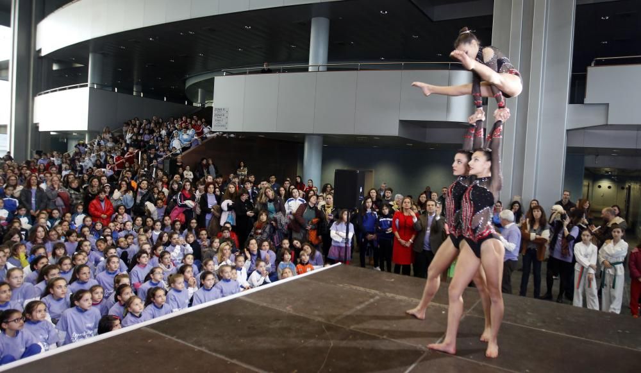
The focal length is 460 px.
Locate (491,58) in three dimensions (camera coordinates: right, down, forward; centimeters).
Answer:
(115, -86, 307)

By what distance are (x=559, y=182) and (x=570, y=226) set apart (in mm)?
3123

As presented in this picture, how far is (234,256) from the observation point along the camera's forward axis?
6578mm

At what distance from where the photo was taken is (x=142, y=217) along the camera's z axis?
878 cm

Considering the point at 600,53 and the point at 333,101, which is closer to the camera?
the point at 333,101

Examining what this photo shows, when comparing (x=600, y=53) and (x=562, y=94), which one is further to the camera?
(x=600, y=53)

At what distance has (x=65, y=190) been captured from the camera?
941 cm

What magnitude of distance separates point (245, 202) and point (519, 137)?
5938mm

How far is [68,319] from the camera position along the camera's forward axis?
172 inches

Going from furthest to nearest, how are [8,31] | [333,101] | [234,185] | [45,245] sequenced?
[8,31] > [333,101] > [234,185] > [45,245]

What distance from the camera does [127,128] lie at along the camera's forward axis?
1836 centimetres

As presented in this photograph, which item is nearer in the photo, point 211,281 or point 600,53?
point 211,281

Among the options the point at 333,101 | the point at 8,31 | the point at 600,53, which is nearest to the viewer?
the point at 333,101

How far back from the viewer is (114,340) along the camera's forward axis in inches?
115

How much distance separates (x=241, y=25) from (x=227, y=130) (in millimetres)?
3323

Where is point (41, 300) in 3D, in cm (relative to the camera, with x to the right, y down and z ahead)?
(-289, 118, 472)

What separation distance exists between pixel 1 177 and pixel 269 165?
9.35 metres

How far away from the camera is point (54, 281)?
475 cm

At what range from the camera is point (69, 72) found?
27.6 meters

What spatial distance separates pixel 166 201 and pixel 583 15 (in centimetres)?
1107

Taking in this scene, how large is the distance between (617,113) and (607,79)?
74cm

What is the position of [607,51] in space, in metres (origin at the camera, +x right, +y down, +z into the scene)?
(9.56, -4.50, 15.14)

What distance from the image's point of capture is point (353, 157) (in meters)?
18.2
